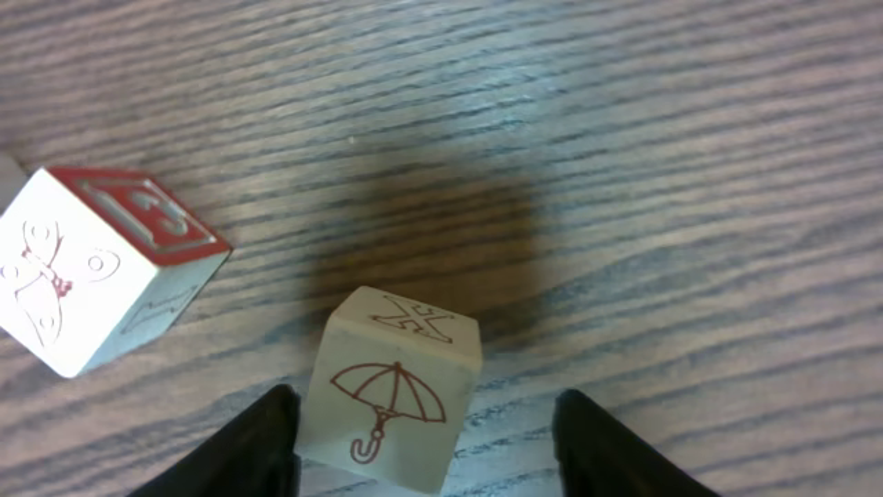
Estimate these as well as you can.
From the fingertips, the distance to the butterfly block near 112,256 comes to 7 centimeters.
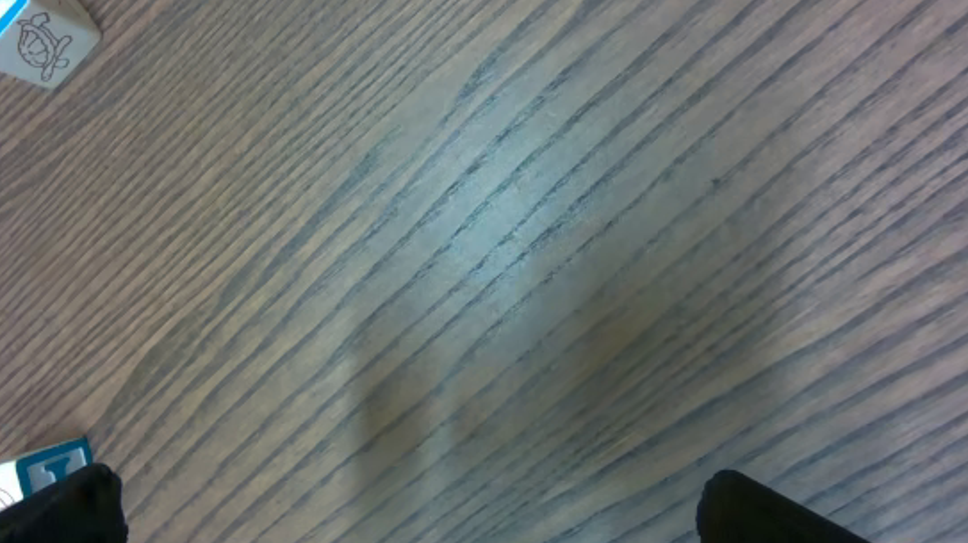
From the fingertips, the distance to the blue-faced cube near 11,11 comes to 21 centimeters.
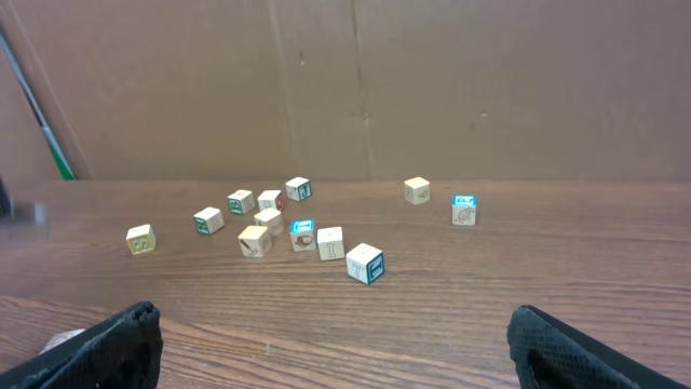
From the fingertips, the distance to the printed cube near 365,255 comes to 30 centimeters.
